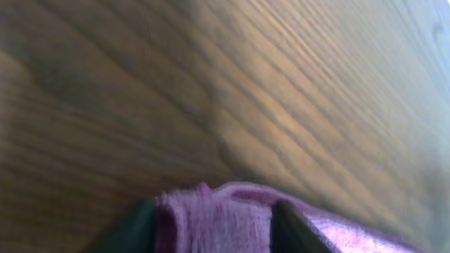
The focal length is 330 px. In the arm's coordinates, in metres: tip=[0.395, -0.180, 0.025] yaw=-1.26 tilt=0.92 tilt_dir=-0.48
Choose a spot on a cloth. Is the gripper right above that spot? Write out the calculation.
Cloth: at (213, 222)
Where the gripper would land: (140, 198)
Offset right in the picture ~ 0.025 m
Offset up in the picture ~ -0.010 m
Picture right, in the arm's axes = (cos(yaw), sin(yaw)) = (cos(-1.26), sin(-1.26)) = (0.306, -0.952)
Picture up, in the arm's axes = (-sin(yaw), cos(yaw)) = (0.952, 0.306)
Move = offset right * picture right + offset up * picture up = 0.025 * (0.306, -0.952) + (-0.010) * (0.952, 0.306) = (-0.002, -0.027) m
New position = tip + move = (0.395, -0.180) + (-0.002, -0.027) = (0.393, -0.207) m
Length of the move = sqrt((-0.002)**2 + (-0.027)**2) = 0.027 m
Lined up (within 0.02 m)? 0.027 >= 0.02, so no
